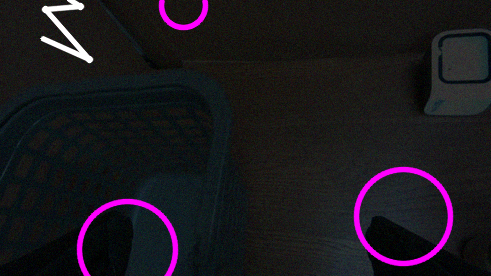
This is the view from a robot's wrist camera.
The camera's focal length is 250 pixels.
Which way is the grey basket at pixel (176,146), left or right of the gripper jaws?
left
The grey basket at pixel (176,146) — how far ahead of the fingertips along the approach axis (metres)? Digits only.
0.260
